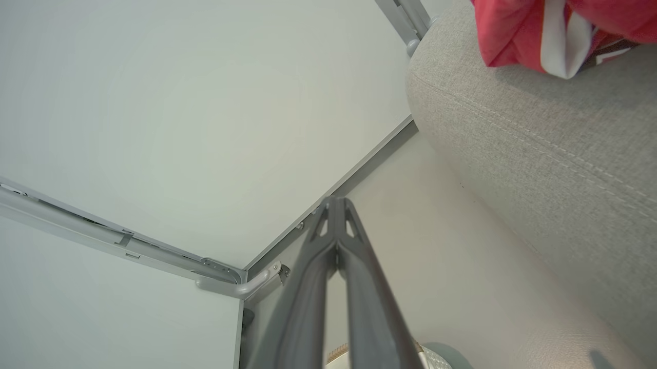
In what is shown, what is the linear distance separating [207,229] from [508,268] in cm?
90.5

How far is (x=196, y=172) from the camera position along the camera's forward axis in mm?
769

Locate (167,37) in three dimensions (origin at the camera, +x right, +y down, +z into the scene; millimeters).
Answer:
(-356, -363, 537)

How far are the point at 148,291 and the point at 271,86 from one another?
27.51 inches

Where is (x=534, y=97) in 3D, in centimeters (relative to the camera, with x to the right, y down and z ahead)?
(16.4, -8.4, 19.7)

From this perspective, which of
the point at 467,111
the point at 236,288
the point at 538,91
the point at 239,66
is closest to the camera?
the point at 538,91

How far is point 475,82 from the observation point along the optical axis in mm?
256

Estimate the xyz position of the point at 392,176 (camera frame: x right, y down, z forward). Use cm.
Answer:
(20.2, -8.7, 82.0)

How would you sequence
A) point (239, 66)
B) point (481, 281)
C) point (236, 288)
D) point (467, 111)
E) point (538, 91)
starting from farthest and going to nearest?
point (236, 288) > point (239, 66) > point (481, 281) > point (467, 111) > point (538, 91)

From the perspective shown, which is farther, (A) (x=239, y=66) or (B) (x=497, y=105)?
(A) (x=239, y=66)

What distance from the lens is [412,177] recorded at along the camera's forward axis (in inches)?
29.43

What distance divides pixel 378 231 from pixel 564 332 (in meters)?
0.45

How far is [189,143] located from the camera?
2.310ft

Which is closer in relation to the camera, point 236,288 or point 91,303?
point 91,303

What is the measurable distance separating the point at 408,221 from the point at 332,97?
0.40 meters

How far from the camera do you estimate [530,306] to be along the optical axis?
0.41 m

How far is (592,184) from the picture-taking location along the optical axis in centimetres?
15.9

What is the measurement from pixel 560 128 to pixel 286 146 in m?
0.67

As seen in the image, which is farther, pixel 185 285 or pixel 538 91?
pixel 185 285

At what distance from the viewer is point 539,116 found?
19.1 cm

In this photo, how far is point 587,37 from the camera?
148mm

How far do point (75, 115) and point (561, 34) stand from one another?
89.0 centimetres

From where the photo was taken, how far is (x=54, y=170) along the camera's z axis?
656 millimetres
